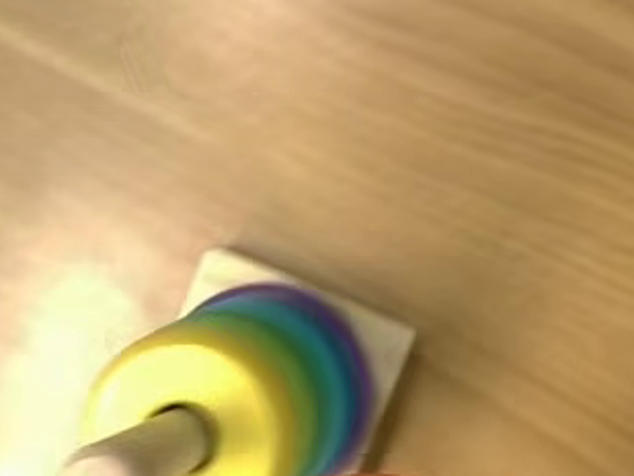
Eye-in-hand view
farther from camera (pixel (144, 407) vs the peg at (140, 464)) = Pixel (144, 407).
